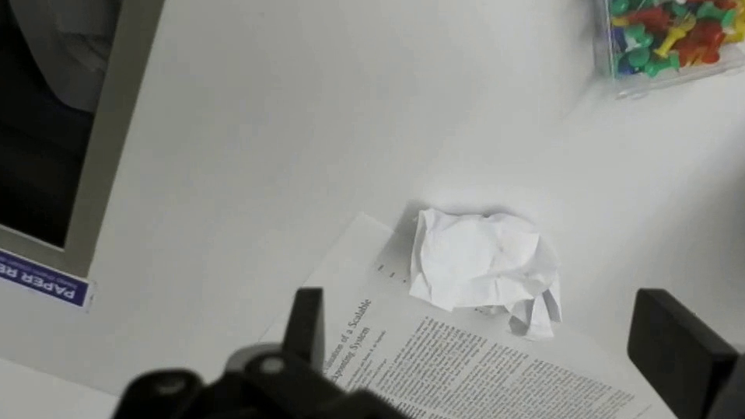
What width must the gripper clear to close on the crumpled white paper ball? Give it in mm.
99 millimeters
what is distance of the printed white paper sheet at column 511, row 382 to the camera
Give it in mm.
426 millimeters
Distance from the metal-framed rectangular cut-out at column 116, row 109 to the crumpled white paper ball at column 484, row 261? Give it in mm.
231 millimeters
